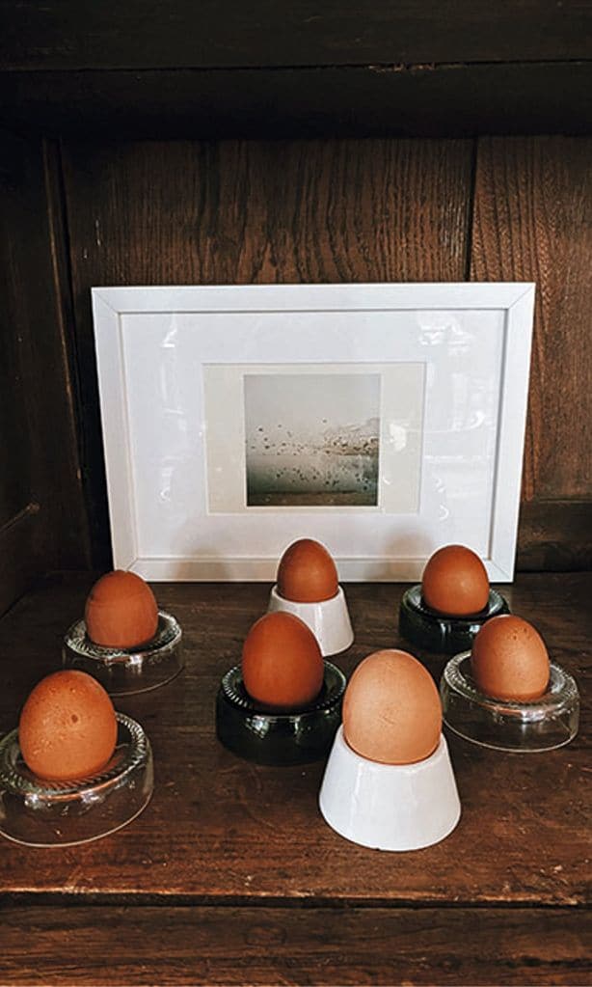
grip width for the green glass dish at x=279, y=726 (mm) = 66
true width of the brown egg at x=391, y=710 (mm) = 47
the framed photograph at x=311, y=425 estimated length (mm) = 305
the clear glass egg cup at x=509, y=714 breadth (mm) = 75
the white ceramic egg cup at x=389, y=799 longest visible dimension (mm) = 67
